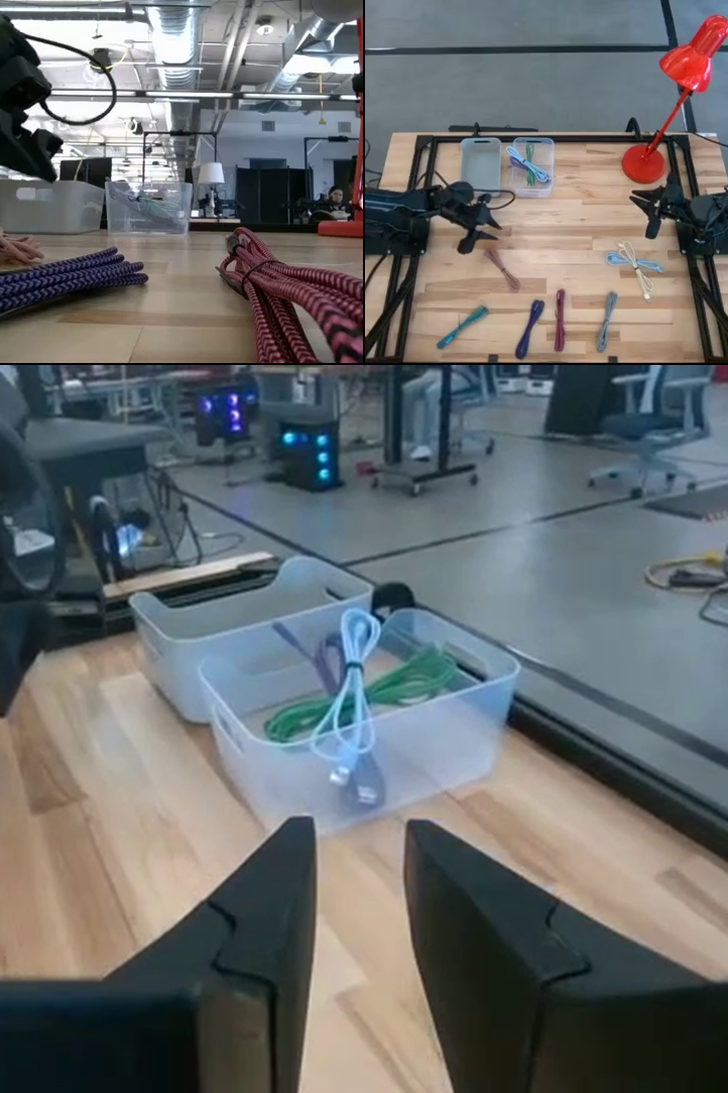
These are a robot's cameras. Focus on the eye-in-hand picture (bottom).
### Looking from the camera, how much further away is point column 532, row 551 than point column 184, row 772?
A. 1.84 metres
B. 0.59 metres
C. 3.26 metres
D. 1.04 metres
C

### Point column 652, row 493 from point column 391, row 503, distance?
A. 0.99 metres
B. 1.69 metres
B

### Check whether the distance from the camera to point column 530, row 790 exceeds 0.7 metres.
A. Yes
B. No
B

